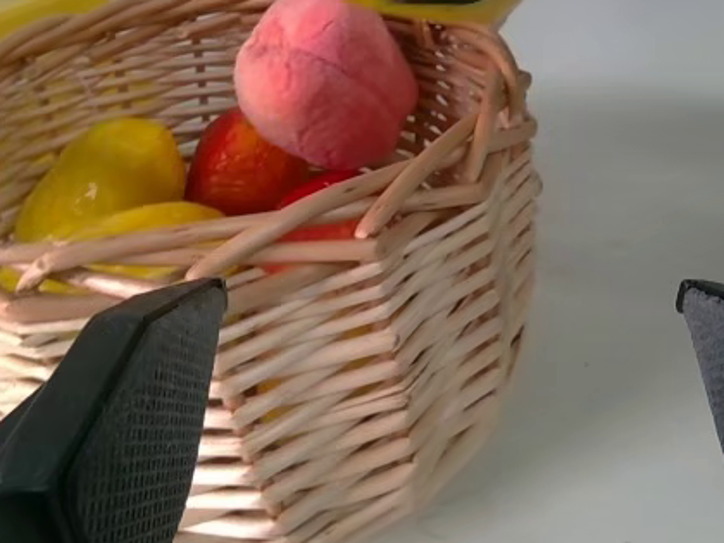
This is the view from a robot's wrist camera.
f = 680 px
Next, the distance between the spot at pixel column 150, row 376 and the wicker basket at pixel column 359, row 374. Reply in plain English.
About 8.2 centimetres, straight-line.
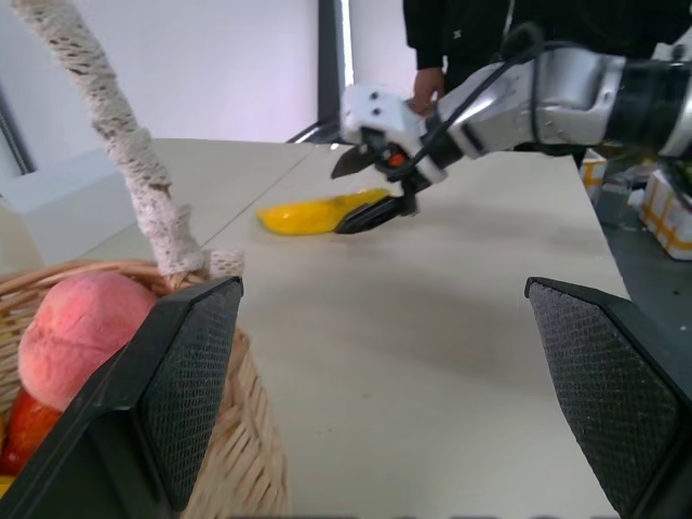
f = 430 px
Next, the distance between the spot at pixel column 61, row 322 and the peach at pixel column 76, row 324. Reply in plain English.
About 0.6 centimetres, straight-line.
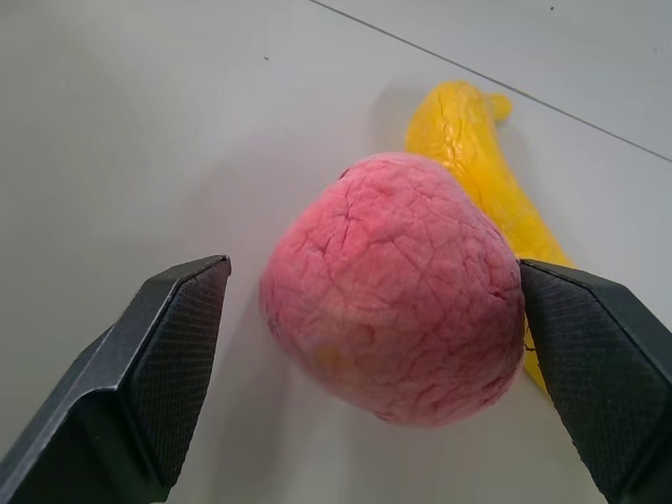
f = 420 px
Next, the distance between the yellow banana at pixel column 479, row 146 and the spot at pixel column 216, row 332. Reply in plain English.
About 11.9 centimetres, straight-line.
